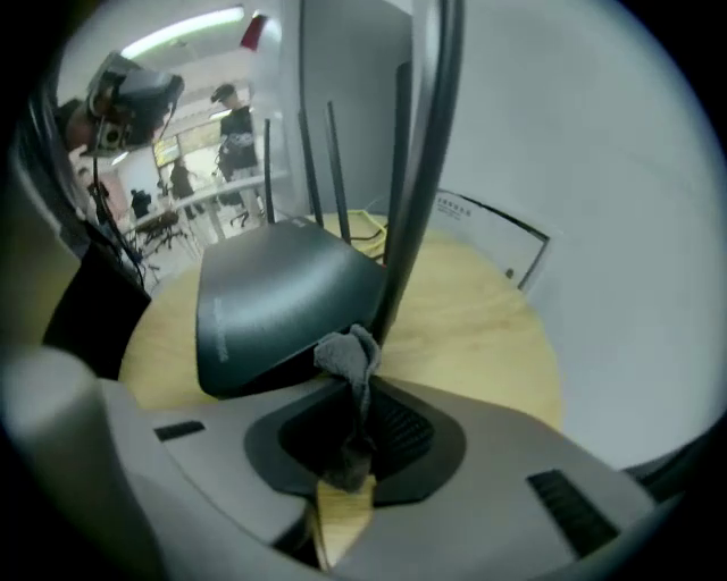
measured depth of the router at [274, 299]: 13.2cm
camera proximity the cloth at [349, 355] vs the surface at [519, 253]: The cloth at [349, 355]
the surface at [211, 303] behind the surface at [383, 306] (depth): 3.0cm
range the surface at [316, 234] to the cloth at [349, 355]: 16.6cm
the surface at [316, 234] vs the surface at [315, 327] closest: The surface at [315, 327]
sensor-to-surface at [445, 297] distance: 20.8cm
Euclidean the surface at [211, 303]–the router at [274, 299]: 6.5cm
lens-to-surface at [477, 276] distance: 24.8cm
